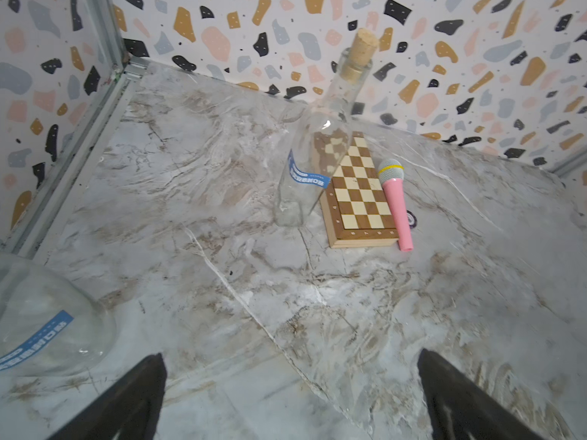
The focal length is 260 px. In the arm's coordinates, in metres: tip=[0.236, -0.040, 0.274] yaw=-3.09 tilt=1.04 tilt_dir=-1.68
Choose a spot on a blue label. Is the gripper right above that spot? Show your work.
Blue label: at (305, 178)
Spot straight below the gripper: (233, 381)
Gap right in the image ≈ 0.054 m
Gap up in the image ≈ 0.204 m
Image right, in the arm's axes = (cos(yaw), sin(yaw)) = (cos(-3.09), sin(-3.09)) = (-0.999, -0.052)
Image up, in the arm's axes = (-sin(yaw), cos(yaw)) = (0.052, -0.999)
Move = gap right * image right + gap up * image up = 0.054 * (-0.999, -0.052) + 0.204 * (0.052, -0.999) = (-0.043, -0.207) m
Target = tip + move = (0.236, -0.040) + (-0.043, -0.207) = (0.193, -0.247) m
Distance to move = sqrt((-0.043)^2 + (-0.207)^2) = 0.211 m
Lined up (within 0.02 m)? 0.211 >= 0.02, so no
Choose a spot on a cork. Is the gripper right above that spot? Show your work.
Cork: at (364, 46)
Spot straight below the gripper: (233, 381)
Gap right in the image ≈ 0.058 m
Gap up in the image ≈ 0.222 m
Image right, in the arm's axes = (cos(yaw), sin(yaw)) = (cos(-3.09), sin(-3.09)) = (-0.999, -0.052)
Image up, in the arm's axes = (-sin(yaw), cos(yaw)) = (0.052, -0.999)
Move = gap right * image right + gap up * image up = 0.058 * (-0.999, -0.052) + 0.222 * (0.052, -0.999) = (-0.046, -0.225) m
Target = tip + move = (0.236, -0.040) + (-0.046, -0.225) = (0.190, -0.265) m
Distance to move = sqrt((-0.046)^2 + (-0.225)^2) = 0.230 m
Lined up (within 0.02 m)? 0.230 >= 0.02, so no
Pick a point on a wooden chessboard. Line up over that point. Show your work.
Wooden chessboard: at (356, 212)
Spot straight below the gripper: (233, 381)
Gap right in the image ≈ 0.177 m
Gap up in the image ≈ 0.236 m
Image right, in the arm's axes = (cos(yaw), sin(yaw)) = (cos(-3.09), sin(-3.09)) = (-0.999, -0.052)
Image up, in the arm's axes = (-sin(yaw), cos(yaw)) = (0.052, -0.999)
Move = gap right * image right + gap up * image up = 0.177 * (-0.999, -0.052) + 0.236 * (0.052, -0.999) = (-0.165, -0.245) m
Target = tip + move = (0.236, -0.040) + (-0.165, -0.245) = (0.071, -0.285) m
Distance to move = sqrt((-0.165)^2 + (-0.245)^2) = 0.295 m
Lined up before the move (within 0.02 m)? 0.295 >= 0.02, so no
